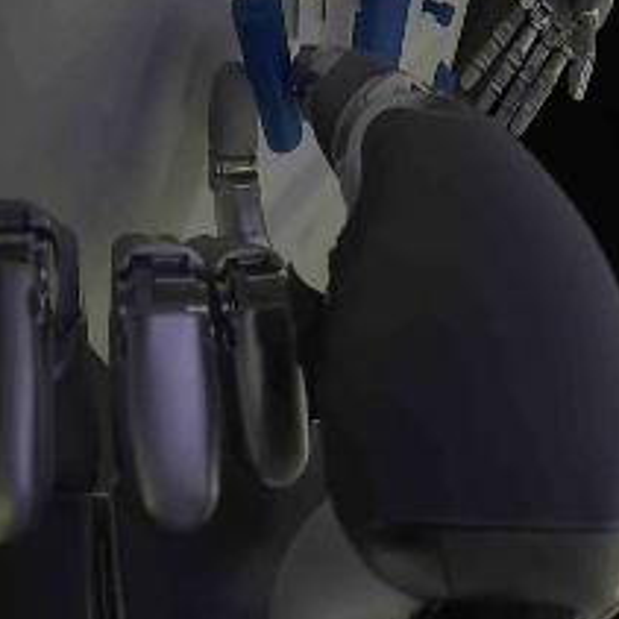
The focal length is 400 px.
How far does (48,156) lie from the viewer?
100 mm

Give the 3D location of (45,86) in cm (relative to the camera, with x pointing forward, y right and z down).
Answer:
(8.7, -7.4, -4.6)

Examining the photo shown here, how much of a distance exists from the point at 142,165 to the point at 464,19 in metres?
0.377

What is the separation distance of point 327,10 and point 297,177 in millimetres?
83

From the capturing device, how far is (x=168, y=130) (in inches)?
5.25

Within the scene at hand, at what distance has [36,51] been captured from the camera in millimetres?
79

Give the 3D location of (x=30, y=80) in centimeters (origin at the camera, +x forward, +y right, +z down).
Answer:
(8.3, -7.6, -4.5)

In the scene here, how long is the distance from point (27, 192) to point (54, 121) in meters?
0.020

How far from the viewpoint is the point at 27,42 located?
3.00 inches

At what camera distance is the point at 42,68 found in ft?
0.274

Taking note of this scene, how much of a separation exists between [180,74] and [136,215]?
0.156 feet

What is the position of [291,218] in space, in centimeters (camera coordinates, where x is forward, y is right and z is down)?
(24.3, -1.1, -4.5)

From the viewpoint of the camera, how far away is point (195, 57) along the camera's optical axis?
4.88 inches

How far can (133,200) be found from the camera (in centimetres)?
13.8

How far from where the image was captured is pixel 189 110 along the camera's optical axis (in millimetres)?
136

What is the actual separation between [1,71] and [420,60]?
30.0cm

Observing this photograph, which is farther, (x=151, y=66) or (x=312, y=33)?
(x=312, y=33)

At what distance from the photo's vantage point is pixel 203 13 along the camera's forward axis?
0.116 meters

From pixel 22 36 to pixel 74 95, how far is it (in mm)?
23
